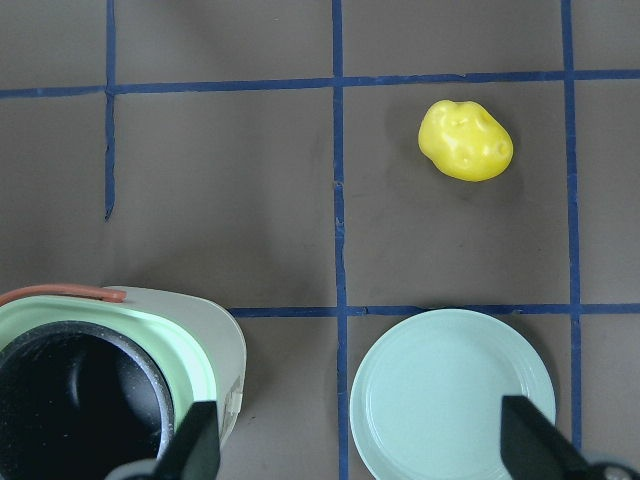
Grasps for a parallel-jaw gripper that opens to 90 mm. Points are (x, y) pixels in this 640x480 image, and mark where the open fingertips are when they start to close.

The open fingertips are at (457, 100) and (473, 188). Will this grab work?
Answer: Yes

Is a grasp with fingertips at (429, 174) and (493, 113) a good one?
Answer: Yes

